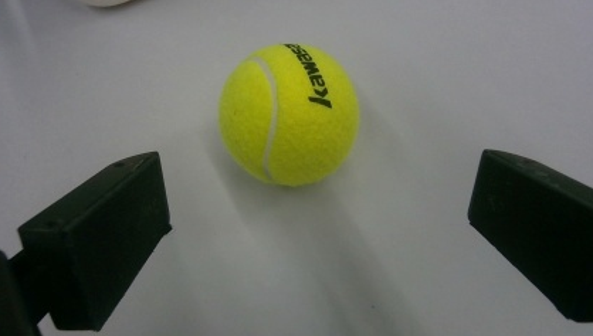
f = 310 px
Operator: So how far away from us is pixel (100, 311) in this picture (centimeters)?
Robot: I'd estimate 6.2 cm.
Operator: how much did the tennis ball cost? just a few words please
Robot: can't tell from the photo
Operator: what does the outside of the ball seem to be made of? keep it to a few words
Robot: fuzzy felt
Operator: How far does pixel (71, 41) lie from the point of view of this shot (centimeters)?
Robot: 21.6 cm.
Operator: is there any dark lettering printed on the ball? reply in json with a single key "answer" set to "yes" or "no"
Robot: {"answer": "yes"}
